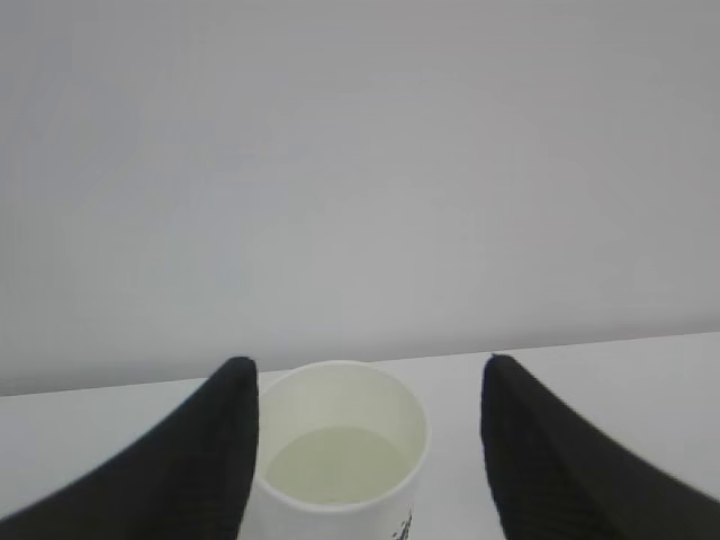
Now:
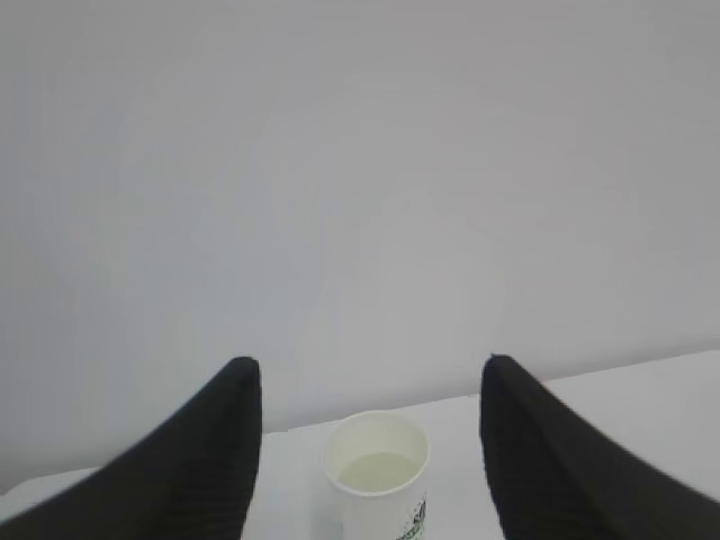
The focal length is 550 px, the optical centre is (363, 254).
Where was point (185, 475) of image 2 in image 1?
on the gripper
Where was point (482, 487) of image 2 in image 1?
[428, 476]
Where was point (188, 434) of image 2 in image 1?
on the gripper
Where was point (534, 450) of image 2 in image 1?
on the gripper
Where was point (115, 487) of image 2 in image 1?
on the gripper
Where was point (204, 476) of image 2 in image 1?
on the gripper
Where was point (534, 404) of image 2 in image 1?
on the gripper
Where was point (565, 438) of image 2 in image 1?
on the gripper
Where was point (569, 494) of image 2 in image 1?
on the gripper
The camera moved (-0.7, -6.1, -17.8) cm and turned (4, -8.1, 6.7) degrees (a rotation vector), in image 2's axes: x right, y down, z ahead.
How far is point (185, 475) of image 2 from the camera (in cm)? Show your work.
Same point in image 1: it moves with the camera, so can't triangulate
Depth ≈ 7.6 cm
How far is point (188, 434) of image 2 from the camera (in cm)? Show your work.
Same point in image 1: it moves with the camera, so can't triangulate
Depth ≈ 8.6 cm
